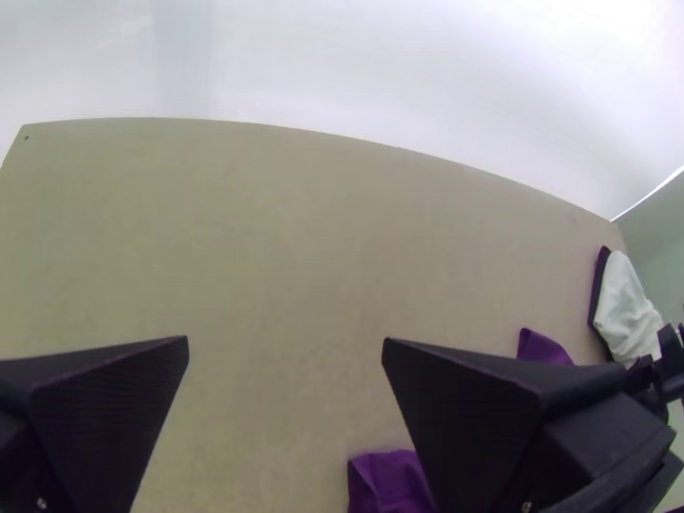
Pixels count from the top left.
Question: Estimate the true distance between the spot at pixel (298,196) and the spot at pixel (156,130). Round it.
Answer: Roughly 0.18 m

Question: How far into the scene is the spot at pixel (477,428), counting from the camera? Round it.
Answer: Roughly 0.06 m

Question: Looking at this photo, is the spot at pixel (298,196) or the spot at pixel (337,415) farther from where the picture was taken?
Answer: The spot at pixel (298,196)

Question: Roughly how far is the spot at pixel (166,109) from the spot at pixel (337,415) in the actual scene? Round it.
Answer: Roughly 0.48 m

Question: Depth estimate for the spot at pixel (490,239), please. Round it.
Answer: Roughly 0.40 m

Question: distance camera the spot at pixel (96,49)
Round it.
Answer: Roughly 0.29 m

